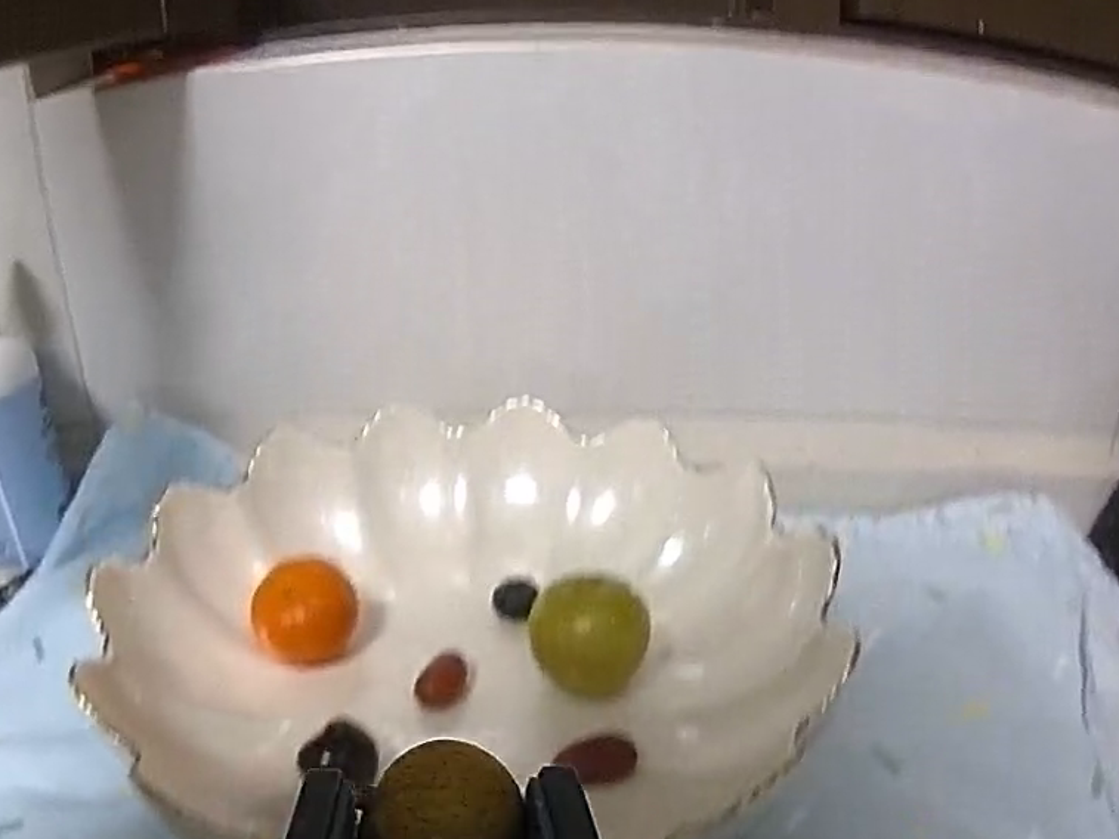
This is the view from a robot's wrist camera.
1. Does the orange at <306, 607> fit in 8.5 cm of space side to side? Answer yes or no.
Yes.
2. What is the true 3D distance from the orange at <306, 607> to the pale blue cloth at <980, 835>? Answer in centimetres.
Around 28.1 cm.
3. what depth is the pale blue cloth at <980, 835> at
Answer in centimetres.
Around 28.2 cm.
